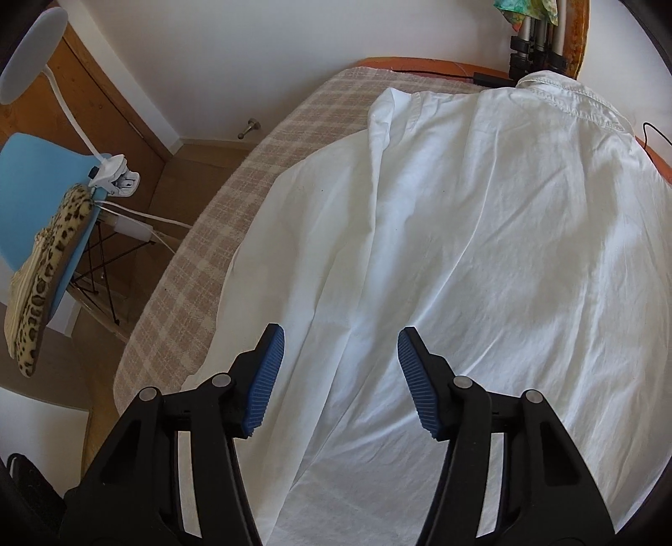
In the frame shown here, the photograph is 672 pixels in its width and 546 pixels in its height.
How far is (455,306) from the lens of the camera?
111mm

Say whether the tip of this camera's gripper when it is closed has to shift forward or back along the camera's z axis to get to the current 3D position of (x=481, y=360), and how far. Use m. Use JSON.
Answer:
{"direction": "back", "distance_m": 0.031}

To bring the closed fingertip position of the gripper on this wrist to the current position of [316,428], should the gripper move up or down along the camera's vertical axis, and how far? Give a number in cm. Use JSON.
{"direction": "down", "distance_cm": 4.1}

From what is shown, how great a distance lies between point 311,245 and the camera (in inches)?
5.71

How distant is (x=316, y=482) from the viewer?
93 millimetres

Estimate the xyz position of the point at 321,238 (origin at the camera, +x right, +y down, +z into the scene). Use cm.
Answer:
(-0.8, -1.5, 14.6)

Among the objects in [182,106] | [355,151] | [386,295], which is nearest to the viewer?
[386,295]

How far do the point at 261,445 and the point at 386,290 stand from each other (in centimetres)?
10.8

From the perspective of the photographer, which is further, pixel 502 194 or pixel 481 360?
pixel 502 194

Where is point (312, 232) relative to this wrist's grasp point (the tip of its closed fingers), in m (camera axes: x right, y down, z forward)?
(-0.015, -0.055, 0.018)

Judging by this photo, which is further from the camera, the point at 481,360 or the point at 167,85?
the point at 167,85

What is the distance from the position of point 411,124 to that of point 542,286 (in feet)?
0.510

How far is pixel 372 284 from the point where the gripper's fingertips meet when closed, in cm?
3.2

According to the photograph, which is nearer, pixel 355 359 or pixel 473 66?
pixel 355 359

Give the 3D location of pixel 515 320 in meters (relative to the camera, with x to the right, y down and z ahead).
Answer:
(0.085, 0.027, 0.099)

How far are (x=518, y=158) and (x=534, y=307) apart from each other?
0.359ft

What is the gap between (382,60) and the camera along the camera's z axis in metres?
0.284

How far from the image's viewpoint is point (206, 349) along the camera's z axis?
0.511 ft

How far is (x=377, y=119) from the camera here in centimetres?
18.1

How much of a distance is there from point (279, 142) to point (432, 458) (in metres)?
0.275

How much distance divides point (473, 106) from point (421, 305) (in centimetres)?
18.8

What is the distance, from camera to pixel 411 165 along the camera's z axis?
0.158 meters

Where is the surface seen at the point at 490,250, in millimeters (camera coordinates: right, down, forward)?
(80, -8, 118)

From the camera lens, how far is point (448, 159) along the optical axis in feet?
0.503

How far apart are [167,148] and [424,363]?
1451mm

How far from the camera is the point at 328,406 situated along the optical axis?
0.109 m

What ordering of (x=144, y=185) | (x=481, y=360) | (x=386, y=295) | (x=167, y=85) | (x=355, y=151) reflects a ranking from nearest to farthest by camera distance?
(x=481, y=360) < (x=386, y=295) < (x=355, y=151) < (x=167, y=85) < (x=144, y=185)
